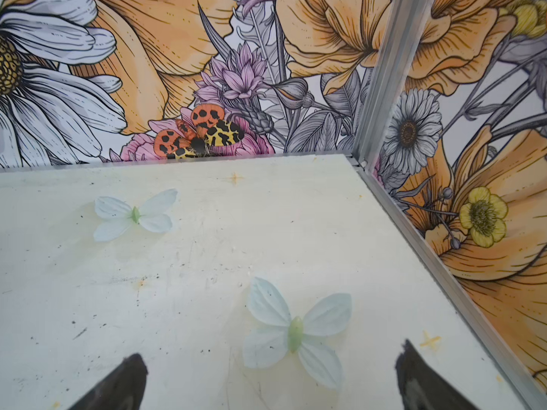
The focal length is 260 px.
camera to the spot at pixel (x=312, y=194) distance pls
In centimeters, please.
37.4 centimeters
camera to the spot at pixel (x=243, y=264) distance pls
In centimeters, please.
27.8 centimeters
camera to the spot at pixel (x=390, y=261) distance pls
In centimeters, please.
29.2 centimeters
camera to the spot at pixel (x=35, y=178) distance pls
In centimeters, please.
36.7 centimeters
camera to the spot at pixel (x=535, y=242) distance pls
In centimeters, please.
24.8 centimeters
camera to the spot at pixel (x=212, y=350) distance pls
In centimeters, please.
21.2 centimeters
